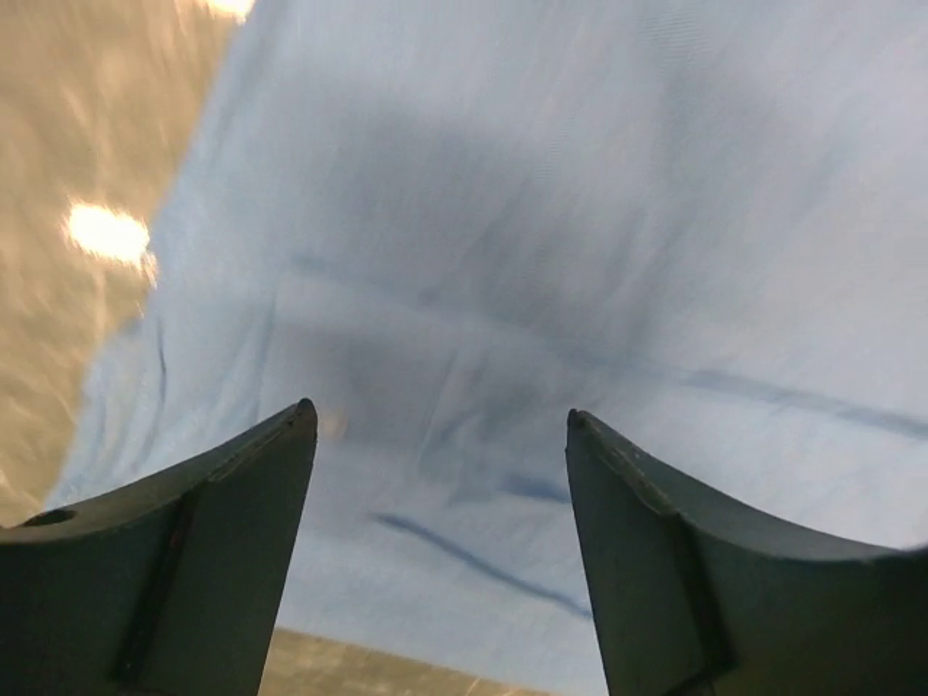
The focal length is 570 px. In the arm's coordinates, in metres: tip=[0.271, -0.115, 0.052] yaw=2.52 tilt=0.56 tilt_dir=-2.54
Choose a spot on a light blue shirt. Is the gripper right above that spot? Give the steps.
Light blue shirt: at (580, 218)
Where the gripper would land: (417, 358)
Offset right in the image: about 0.053 m
Offset up in the image: about 0.046 m
Image right, in the arm's axes = (cos(yaw), sin(yaw)) = (cos(2.52), sin(2.52)) = (-0.813, 0.582)
Image up, in the arm's axes = (-sin(yaw), cos(yaw)) = (-0.582, -0.813)
Move = offset right * image right + offset up * image up = 0.053 * (-0.813, 0.582) + 0.046 * (-0.582, -0.813) = (-0.070, -0.007) m
New position = tip + move = (0.271, -0.115) + (-0.070, -0.007) = (0.201, -0.122) m
Length of the move = sqrt((-0.070)^2 + (-0.007)^2) = 0.070 m
Lined up (within 0.02 m)? 0.070 >= 0.02, so no
